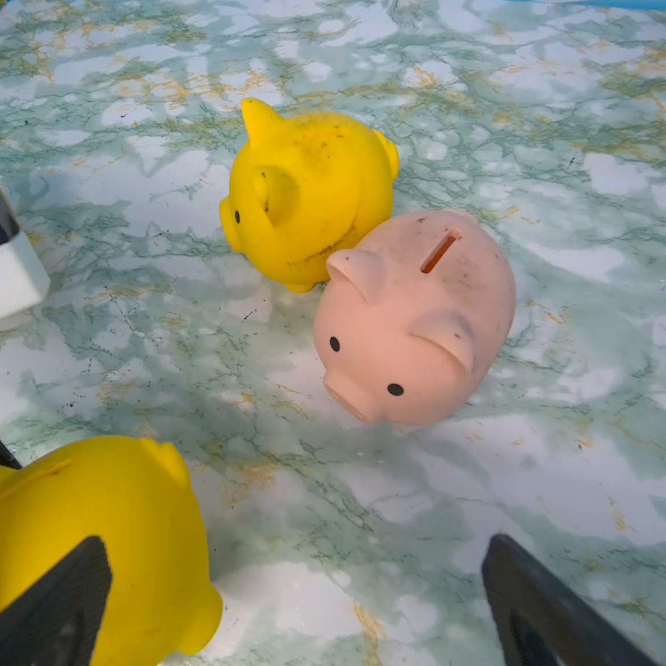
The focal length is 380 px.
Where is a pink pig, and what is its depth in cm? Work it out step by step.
Position in the image: (416, 307)
Endpoints: (316, 314), (512, 320)
Size in the image = √((512 − 316)² + (320 − 314)²) = 196 px
Real size ≈ 9.7 cm
Distance from the camera = focal length × real size / size in the image = 380 × 9.7 / 196 = 18.8 cm
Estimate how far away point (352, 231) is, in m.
0.240
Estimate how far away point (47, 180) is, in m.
0.396
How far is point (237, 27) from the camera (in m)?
0.475
